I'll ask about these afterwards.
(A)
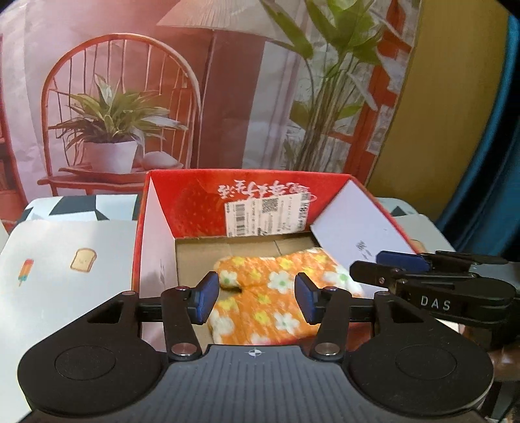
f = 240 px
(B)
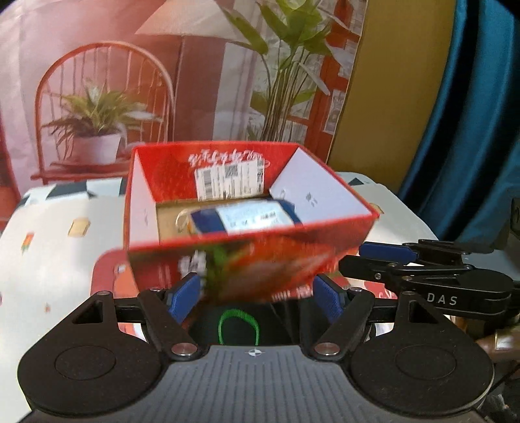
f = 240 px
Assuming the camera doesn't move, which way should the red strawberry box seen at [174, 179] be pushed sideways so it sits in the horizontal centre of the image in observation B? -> right
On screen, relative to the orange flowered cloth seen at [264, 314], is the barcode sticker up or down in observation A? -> up
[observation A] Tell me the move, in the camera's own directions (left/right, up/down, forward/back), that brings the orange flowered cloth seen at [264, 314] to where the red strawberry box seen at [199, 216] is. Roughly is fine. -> 89mm left / 115mm up / 67mm forward
